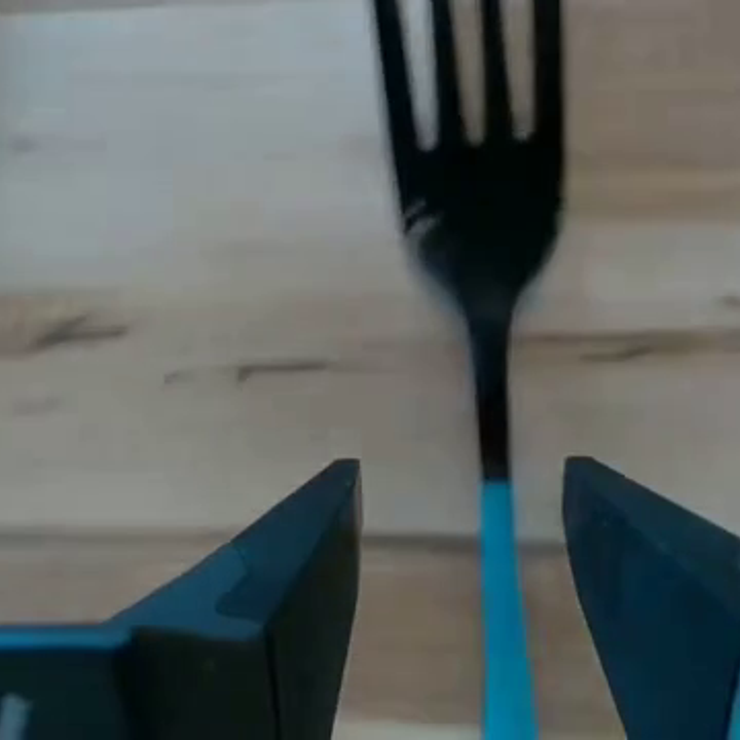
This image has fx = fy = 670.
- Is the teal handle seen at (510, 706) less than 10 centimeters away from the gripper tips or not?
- yep
